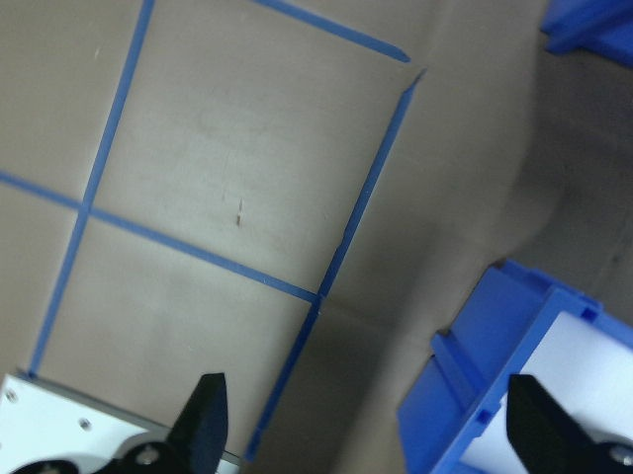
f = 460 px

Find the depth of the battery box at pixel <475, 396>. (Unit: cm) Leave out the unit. 32.6
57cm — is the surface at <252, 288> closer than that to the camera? Yes
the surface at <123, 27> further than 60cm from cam No
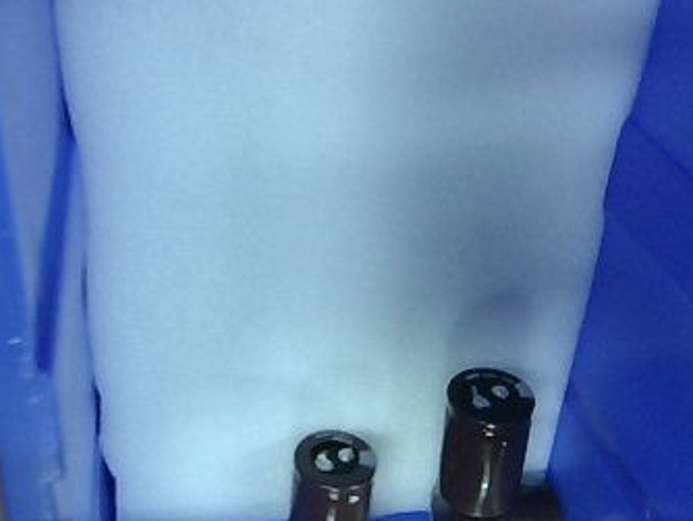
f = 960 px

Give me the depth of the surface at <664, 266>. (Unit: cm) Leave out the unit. 30.3
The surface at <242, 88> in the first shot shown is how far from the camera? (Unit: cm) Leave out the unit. 41.3
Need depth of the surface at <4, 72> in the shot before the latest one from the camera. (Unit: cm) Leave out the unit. 41.4
